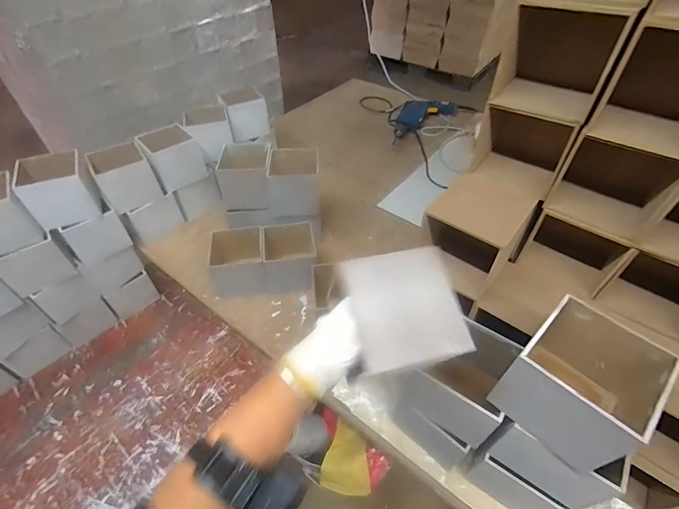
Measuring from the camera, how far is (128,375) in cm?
87.4

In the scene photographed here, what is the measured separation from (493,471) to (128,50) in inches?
68.38

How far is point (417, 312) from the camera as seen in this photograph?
0.348 metres

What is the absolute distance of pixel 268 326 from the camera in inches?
30.90

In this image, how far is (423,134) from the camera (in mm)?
1258

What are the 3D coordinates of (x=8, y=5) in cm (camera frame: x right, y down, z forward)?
(-104.2, -78.3, 112.0)

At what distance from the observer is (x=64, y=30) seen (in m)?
1.204

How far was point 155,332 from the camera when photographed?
947mm

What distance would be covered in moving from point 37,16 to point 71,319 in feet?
3.399

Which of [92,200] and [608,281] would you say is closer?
[608,281]

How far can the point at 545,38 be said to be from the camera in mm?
468

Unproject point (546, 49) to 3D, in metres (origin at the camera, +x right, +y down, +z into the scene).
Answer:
(0.275, -0.272, 0.472)

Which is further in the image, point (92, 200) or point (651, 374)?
point (92, 200)

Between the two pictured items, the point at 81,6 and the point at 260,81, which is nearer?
the point at 81,6

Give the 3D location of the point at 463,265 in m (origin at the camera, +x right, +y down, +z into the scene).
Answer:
(0.182, 0.017, 0.522)

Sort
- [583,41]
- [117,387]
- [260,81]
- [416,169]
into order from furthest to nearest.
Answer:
[260,81]
[416,169]
[117,387]
[583,41]

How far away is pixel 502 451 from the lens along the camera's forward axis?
496mm

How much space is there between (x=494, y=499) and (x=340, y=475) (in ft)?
1.344

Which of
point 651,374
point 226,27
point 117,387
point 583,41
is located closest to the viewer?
point 651,374

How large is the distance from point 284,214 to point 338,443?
0.602 metres

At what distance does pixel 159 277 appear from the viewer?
1044 millimetres

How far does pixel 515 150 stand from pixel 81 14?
4.883 feet

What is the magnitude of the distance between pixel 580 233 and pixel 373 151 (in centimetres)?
78.4
